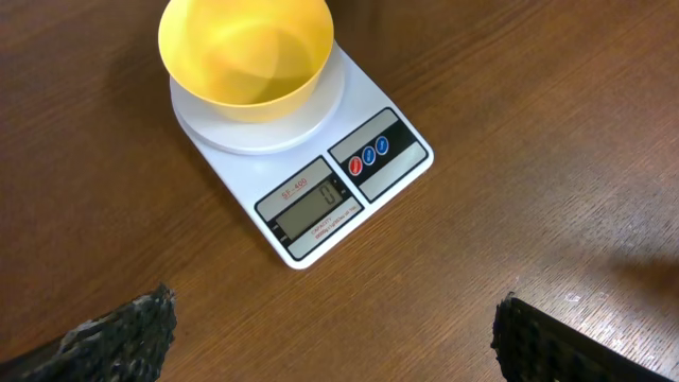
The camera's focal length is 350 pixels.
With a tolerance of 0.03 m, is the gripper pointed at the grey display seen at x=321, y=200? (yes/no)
No
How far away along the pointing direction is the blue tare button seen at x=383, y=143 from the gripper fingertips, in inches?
8 in
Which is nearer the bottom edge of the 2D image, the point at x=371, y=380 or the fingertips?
The point at x=371, y=380
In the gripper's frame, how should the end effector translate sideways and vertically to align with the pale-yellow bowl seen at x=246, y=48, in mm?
Left: 77 mm, then up: 54 mm
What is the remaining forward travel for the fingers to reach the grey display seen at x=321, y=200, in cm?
17 cm
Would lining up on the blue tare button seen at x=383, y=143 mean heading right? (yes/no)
Yes
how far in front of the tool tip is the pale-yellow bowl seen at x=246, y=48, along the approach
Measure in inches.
9 in
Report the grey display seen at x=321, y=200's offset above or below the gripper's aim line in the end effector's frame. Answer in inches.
Down: 2 in
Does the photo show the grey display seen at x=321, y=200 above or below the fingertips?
Above
